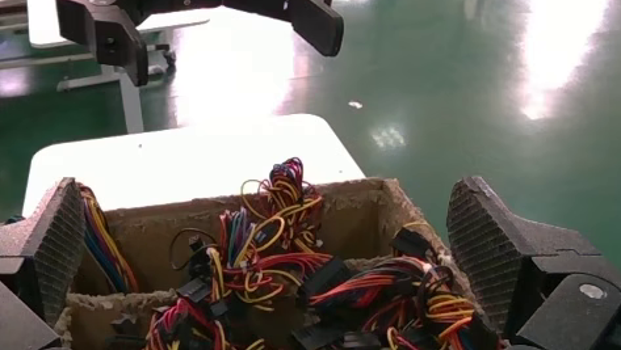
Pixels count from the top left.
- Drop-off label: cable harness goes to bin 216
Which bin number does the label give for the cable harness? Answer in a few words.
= Bin 216
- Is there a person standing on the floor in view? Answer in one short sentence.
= No, nobody is in view.
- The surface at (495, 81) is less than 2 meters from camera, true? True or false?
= False.
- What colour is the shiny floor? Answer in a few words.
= Dark green
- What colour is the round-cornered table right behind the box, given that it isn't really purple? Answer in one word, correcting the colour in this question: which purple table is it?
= White
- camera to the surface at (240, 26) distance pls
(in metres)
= 3.44
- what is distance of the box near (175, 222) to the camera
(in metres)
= 0.48
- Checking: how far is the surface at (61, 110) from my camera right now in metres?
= 2.53
